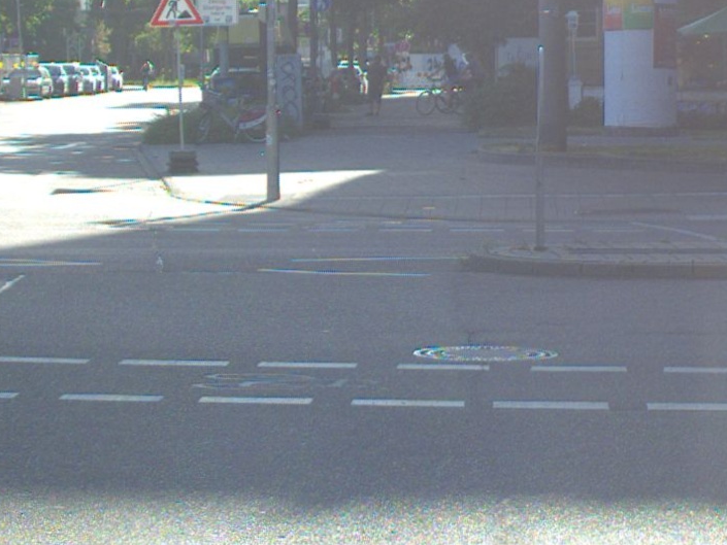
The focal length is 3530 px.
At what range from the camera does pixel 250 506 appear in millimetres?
12757

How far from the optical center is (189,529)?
12067 millimetres

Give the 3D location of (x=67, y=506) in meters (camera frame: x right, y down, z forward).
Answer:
(-1.06, 0.83, 12.76)

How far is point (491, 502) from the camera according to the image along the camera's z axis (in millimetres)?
12948

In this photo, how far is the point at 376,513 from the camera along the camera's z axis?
12.6 meters

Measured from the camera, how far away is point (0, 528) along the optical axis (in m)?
12.1

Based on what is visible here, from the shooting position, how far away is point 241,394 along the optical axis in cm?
1700

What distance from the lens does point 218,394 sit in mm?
16994

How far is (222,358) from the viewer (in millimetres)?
18616

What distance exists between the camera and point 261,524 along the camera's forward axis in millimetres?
12168
